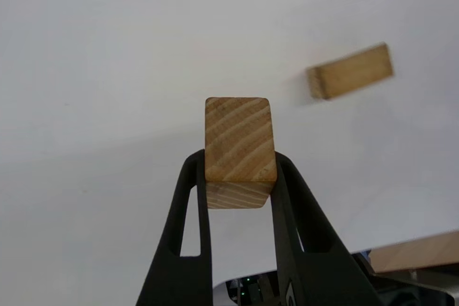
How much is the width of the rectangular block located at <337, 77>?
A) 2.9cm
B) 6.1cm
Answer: A
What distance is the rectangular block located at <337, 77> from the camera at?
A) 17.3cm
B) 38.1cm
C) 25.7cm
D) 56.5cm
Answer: C
